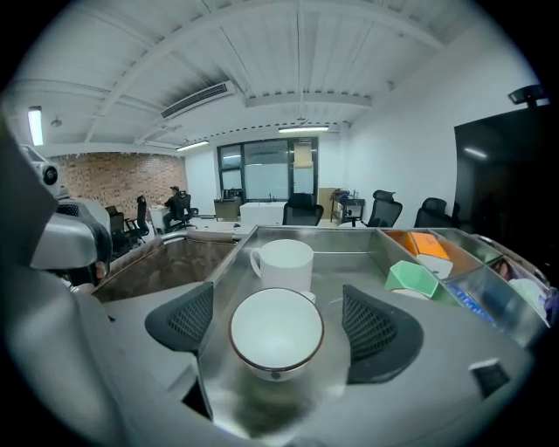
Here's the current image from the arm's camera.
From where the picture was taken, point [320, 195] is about 139.8 in away.
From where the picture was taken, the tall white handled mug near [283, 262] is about 6.9 in away.
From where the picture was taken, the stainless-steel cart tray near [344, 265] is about 11.5 in away.
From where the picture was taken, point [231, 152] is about 153.8 in away.
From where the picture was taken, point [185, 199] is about 119.1 in away.
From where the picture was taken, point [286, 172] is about 151.0 in away.
